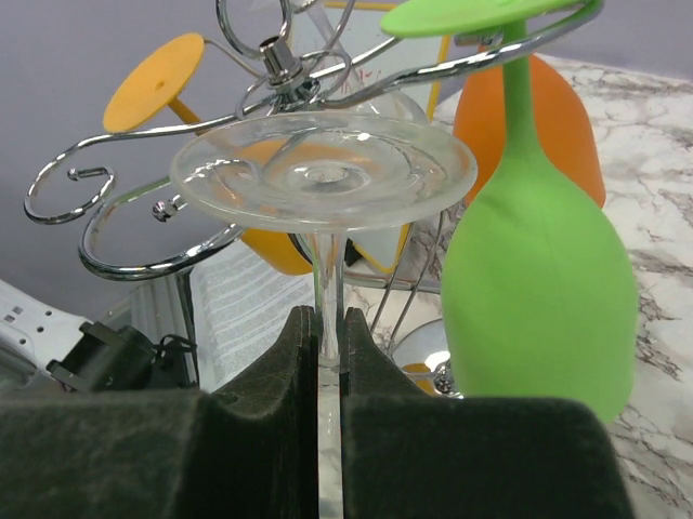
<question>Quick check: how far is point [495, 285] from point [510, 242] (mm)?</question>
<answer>17 mm.</answer>
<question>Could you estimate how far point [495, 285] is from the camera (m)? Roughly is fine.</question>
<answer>0.15 m.</answer>
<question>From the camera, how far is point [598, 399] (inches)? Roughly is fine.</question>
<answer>6 in.</answer>
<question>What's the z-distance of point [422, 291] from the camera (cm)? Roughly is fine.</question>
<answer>49 cm.</answer>
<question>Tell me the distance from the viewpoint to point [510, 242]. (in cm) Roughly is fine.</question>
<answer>15 cm.</answer>
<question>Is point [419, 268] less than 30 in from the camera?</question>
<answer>Yes.</answer>
